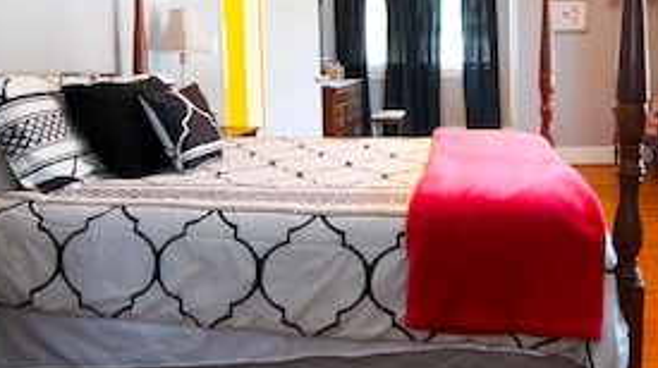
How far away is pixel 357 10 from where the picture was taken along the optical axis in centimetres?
729

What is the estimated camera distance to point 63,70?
309 cm

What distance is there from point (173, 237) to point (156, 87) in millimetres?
1095

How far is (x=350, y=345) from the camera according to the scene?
180 centimetres

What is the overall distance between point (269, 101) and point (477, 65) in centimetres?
288

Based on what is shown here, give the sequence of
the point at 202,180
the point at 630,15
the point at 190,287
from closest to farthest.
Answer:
the point at 630,15 → the point at 190,287 → the point at 202,180

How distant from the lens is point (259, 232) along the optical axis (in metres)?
1.81

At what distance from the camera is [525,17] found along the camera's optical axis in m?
5.46

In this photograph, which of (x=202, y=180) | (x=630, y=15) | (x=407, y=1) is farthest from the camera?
(x=407, y=1)

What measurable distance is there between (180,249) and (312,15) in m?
3.99

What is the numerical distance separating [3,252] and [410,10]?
5879 millimetres

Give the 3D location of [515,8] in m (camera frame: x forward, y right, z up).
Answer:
(5.74, 1.84, 1.72)

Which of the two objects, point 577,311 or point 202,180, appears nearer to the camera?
point 577,311

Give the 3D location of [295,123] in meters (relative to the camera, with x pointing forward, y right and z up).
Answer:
(5.49, -0.26, 0.55)

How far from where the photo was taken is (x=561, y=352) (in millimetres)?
1636

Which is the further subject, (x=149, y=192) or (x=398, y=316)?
(x=149, y=192)

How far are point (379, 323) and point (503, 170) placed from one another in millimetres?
636

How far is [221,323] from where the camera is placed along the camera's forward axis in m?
1.87

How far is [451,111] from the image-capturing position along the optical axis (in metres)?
7.34

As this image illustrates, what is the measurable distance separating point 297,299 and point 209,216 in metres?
0.35

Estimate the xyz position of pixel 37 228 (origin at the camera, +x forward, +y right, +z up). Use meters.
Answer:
(1.98, -0.81, -0.11)

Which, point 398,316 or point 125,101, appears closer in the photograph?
point 398,316

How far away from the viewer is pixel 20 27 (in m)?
2.79
